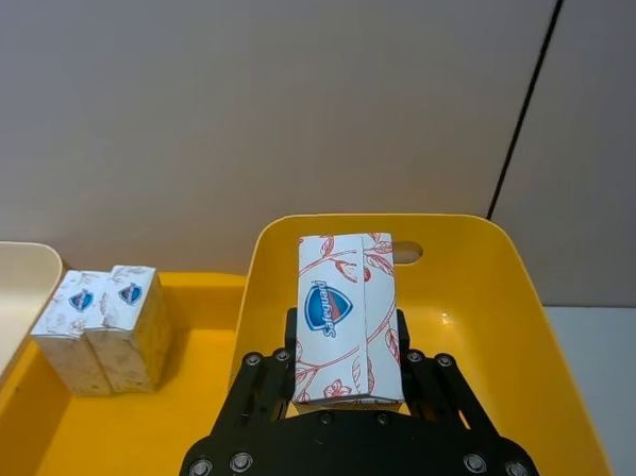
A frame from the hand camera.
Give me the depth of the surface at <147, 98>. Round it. Around 29 centimetres
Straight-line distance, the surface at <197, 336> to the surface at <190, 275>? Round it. Around 7 centimetres
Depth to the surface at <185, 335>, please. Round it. Around 40 centimetres
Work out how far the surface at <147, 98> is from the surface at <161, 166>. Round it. Around 6 centimetres
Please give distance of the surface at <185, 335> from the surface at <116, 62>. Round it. Around 25 centimetres
